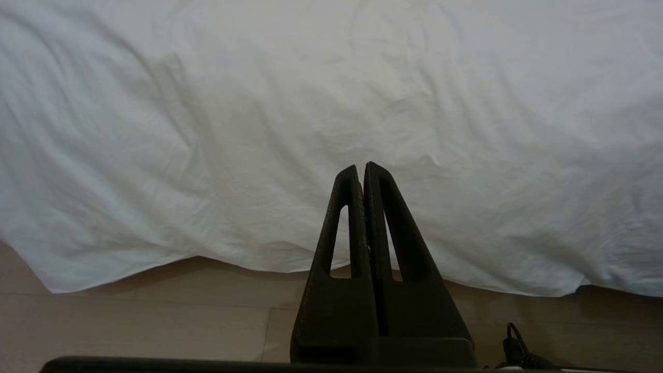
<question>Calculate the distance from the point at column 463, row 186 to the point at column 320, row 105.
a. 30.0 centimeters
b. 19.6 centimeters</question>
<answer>b.</answer>
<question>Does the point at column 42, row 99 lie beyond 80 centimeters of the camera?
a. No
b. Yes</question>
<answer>a.</answer>
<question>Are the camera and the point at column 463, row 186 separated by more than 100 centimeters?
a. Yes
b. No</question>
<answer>b.</answer>
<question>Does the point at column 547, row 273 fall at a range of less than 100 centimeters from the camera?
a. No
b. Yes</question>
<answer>b.</answer>
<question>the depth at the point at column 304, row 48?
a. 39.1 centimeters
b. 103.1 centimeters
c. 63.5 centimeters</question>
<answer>a.</answer>
